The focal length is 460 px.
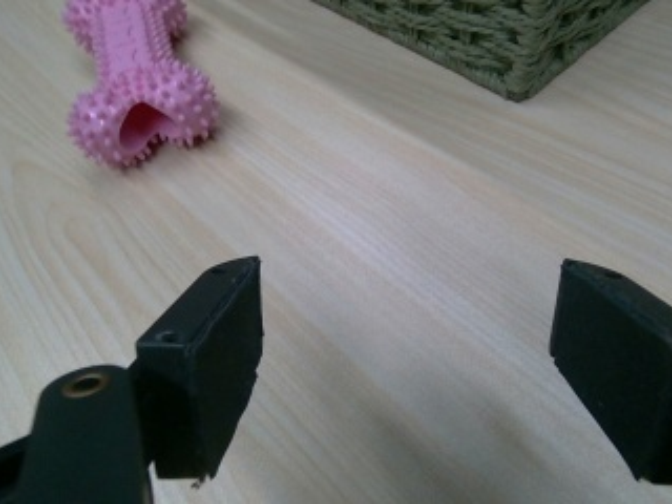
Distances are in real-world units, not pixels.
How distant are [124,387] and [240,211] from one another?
0.393ft

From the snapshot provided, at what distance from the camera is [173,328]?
68 mm

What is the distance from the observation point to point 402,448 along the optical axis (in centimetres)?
12.2

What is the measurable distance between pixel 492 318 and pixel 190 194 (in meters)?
0.12

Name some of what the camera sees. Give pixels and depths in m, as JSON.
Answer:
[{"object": "toy", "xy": [133, 72], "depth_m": 0.187}, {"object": "basket", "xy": [486, 32], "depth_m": 0.178}]

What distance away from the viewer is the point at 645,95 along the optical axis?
178 mm

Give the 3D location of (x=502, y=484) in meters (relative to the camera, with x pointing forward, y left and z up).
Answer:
(0.113, -0.043, -0.059)

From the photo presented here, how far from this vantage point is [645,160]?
0.528 ft

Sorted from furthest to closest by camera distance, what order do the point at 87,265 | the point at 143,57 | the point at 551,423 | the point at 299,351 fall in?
1. the point at 143,57
2. the point at 87,265
3. the point at 299,351
4. the point at 551,423

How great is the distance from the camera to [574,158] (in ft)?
0.55

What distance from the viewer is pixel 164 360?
0.211 feet

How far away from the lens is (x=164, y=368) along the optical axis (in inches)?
2.55

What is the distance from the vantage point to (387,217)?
165mm

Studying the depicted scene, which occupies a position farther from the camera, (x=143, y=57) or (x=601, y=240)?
(x=143, y=57)

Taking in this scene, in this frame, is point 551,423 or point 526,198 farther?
point 526,198

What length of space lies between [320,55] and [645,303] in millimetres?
195

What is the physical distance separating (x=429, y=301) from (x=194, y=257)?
8.6cm

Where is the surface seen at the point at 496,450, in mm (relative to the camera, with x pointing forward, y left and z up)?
(118, -42, -52)
